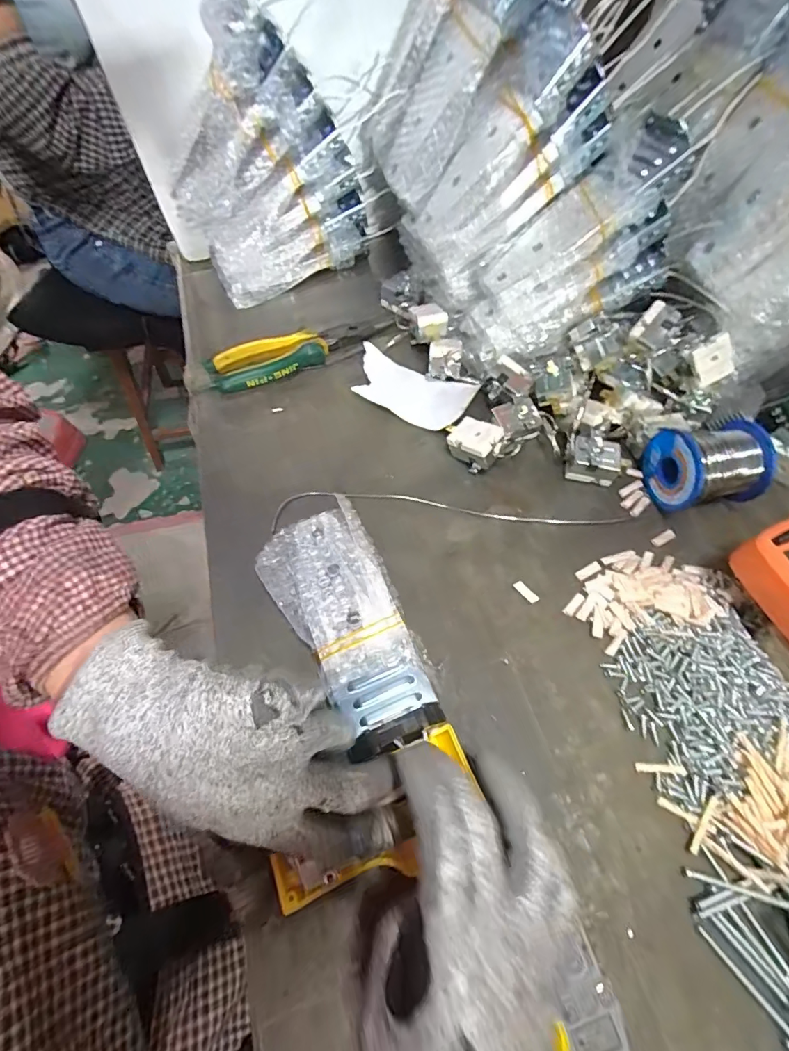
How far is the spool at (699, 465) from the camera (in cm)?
35.8
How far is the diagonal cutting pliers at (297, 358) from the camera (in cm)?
44.6
